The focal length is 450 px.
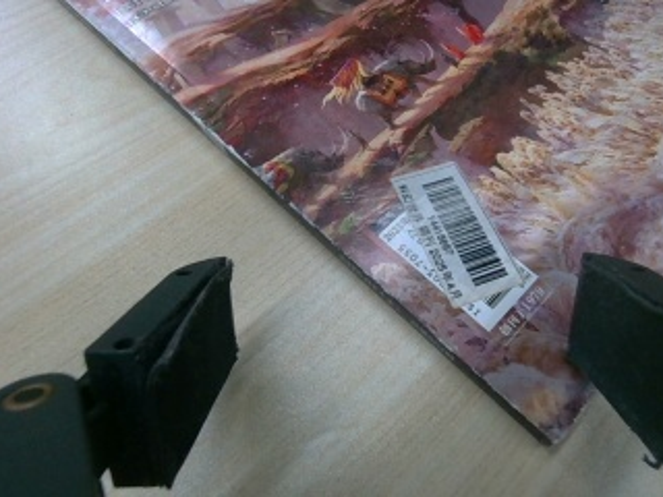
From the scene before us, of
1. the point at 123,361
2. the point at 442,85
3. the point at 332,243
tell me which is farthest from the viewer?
the point at 442,85

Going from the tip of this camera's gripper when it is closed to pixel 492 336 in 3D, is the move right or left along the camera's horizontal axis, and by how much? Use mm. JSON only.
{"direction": "right", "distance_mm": 18}

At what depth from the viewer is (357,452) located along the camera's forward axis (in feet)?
0.319

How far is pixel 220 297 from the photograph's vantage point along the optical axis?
0.286ft

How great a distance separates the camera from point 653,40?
14.4cm

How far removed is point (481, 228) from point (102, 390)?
8.9 centimetres

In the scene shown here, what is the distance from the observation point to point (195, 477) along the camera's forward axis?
98 millimetres

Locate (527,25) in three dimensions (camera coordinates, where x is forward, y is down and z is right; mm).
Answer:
(151, -78, 68)

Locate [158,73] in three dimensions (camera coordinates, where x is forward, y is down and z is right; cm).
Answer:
(14.9, -5.7, -5.5)

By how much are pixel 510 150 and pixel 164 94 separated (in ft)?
0.359

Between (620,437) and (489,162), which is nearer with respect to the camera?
(620,437)

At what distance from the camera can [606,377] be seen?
0.076 m

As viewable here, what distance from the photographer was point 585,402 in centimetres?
9.3

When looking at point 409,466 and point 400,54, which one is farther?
point 400,54

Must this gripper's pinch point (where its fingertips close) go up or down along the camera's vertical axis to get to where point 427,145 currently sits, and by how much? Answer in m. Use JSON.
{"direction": "up", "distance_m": 0.037}

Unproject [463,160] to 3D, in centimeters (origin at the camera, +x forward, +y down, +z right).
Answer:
(12.4, -2.5, 3.7)

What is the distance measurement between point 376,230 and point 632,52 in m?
0.111

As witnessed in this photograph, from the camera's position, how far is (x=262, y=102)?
14.0 centimetres

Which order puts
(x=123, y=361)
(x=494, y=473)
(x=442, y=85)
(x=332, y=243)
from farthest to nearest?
(x=442, y=85)
(x=332, y=243)
(x=494, y=473)
(x=123, y=361)

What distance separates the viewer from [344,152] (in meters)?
0.128

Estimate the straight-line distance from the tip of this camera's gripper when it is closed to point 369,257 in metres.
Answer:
0.010

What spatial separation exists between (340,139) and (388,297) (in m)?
0.050

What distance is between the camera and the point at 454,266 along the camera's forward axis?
109 mm

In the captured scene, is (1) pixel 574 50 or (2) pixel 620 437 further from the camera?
(1) pixel 574 50

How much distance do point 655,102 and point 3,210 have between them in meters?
0.197

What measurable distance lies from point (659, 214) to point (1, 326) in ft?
0.563

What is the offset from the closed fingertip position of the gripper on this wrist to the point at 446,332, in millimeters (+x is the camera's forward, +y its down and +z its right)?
(-10, 12, 8)
